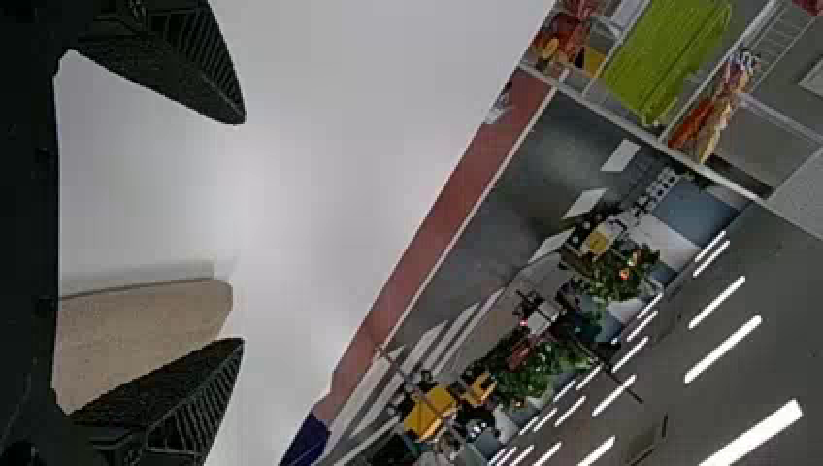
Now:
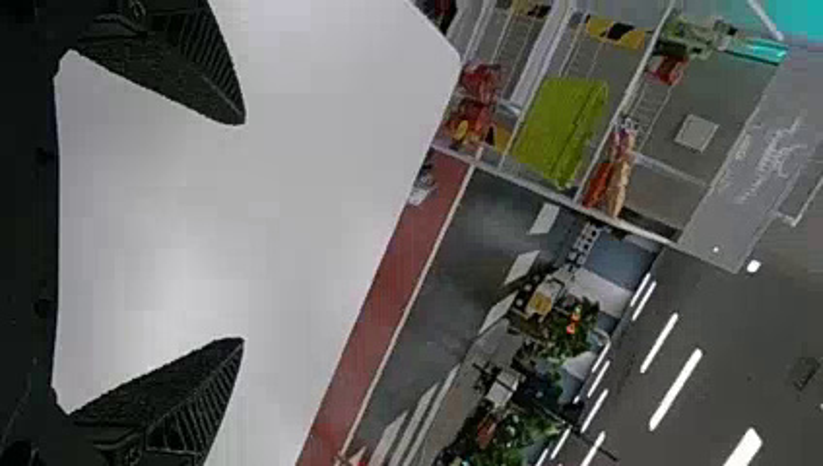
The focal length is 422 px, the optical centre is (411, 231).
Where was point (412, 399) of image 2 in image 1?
[453, 312]
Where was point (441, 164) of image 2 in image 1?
[521, 83]
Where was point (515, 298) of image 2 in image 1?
[571, 234]
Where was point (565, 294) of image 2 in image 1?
[625, 238]
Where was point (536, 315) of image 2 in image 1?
[590, 254]
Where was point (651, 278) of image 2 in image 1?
[725, 236]
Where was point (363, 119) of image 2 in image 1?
[459, 28]
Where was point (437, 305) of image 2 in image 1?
[492, 229]
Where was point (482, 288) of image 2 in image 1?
[539, 219]
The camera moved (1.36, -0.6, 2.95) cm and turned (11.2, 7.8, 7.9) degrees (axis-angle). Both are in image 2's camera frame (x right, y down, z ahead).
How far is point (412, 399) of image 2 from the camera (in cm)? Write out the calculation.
Match in image 1: (453, 312)
Lens distortion: small
Without the rotation = (453, 312) rotated by (-11.2, -7.8, -7.9) degrees = (413, 398)
Disparity in x = 413 - 412 = 1 px, too small to triangulate
Estimated depth ~ 489.3 cm
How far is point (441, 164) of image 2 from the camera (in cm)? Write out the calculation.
Match in image 1: (521, 83)
Lens distortion: small
Without the rotation = (521, 83) rotated by (-11.2, -7.8, -7.9) degrees = (443, 164)
Disparity in x = 443 - 441 = 2 px, too small to triangulate
Estimated depth ~ 284.5 cm
